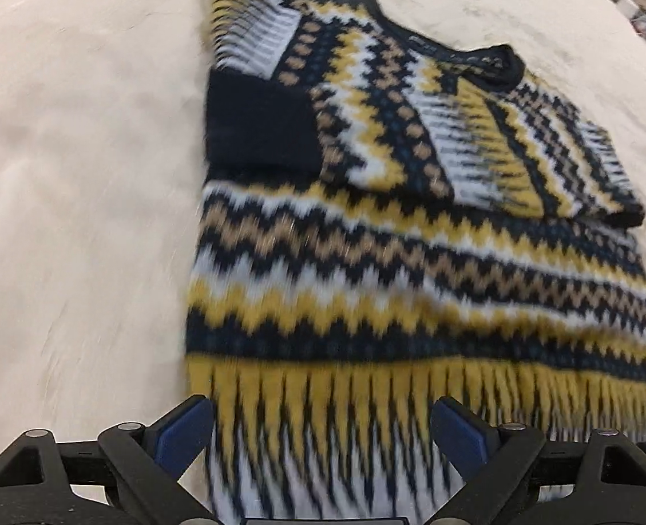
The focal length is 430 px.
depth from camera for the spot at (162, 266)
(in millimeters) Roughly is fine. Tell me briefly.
Roughly 190 mm.
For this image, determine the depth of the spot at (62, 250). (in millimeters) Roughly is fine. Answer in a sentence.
The spot at (62, 250) sits about 177 mm away.
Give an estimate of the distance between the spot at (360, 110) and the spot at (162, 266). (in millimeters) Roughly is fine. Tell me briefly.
Roughly 158 mm.
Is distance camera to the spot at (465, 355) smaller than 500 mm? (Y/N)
Y
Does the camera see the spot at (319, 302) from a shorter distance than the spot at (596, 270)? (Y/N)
Y
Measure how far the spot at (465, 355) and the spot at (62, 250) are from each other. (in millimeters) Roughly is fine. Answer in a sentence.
The distance is about 214 mm.
